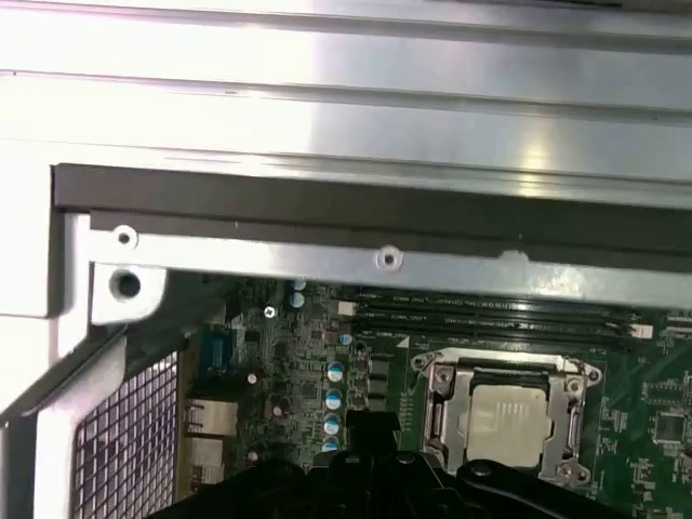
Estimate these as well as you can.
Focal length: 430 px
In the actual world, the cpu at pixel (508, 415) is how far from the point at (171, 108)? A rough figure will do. Approximately 25cm
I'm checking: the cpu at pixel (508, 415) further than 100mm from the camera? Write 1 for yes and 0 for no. 1
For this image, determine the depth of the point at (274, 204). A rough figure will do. Approximately 8cm
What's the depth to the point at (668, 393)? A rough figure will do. Approximately 23cm
